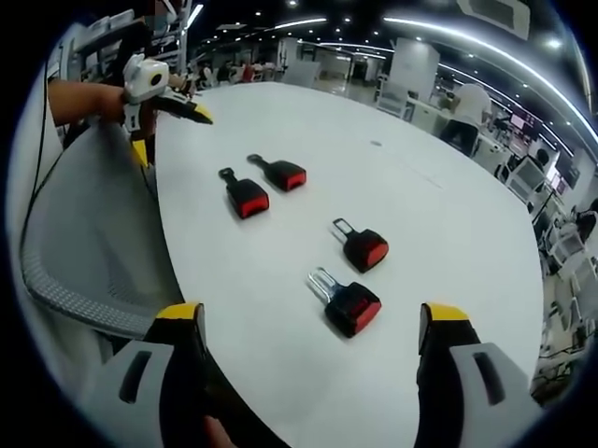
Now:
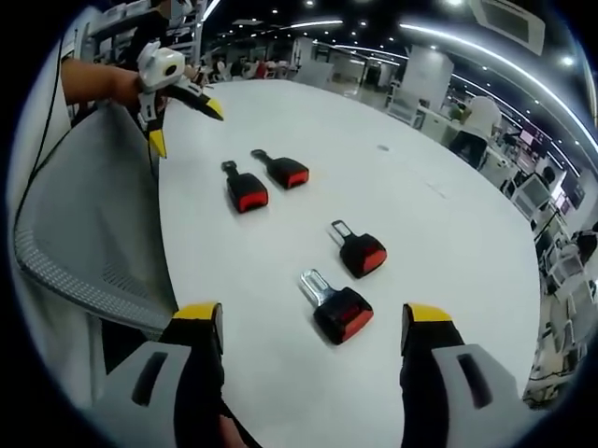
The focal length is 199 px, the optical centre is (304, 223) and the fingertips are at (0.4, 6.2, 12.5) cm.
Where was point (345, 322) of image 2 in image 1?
[355, 315]
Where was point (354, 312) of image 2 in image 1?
[363, 305]
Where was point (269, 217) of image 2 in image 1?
[271, 221]
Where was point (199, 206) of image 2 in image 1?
[201, 215]
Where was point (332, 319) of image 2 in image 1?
[343, 314]
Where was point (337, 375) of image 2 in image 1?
[352, 367]
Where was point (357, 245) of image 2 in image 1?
[359, 241]
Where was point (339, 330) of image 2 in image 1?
[351, 324]
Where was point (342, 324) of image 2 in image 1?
[353, 317]
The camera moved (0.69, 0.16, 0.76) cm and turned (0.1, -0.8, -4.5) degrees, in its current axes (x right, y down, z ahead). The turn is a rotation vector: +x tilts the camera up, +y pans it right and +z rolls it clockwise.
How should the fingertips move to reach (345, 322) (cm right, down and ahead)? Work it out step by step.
In image 1: (355, 315)
Lens distortion: small
With the camera's turn undone = (355, 315) rotated by (-0.1, 0.8, 4.5) degrees = (351, 320)
Disparity in x = 351 - 345 = 6 px, too small to triangulate
Estimated depth ≈ 17.9 cm
Right of the camera ≈ 4.1 cm
Down from the camera ≈ 10.0 cm
Offset = (right, down, depth) - fingertips = (4.1, 10.0, 17.9) - (0.4, 6.2, 12.5) = (3.7, 3.8, 5.4) cm
Would closing now pinch that exact spot? no
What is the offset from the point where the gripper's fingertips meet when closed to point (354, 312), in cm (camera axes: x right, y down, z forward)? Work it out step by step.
In image 1: (363, 305)
Lens distortion: small
With the camera's turn undone = (363, 305) rotated by (-0.1, 0.8, 4.5) degrees = (359, 310)
Disparity in x = 359 - 354 = 5 px, too small to triangulate
Estimated depth ≈ 18.8 cm
Right of the camera ≈ 5.3 cm
Down from the camera ≈ 9.3 cm
Offset = (right, down, depth) - fingertips = (5.3, 9.3, 18.8) - (0.4, 6.2, 12.5) = (4.9, 3.1, 6.3) cm
Would closing now pinch that exact spot? no
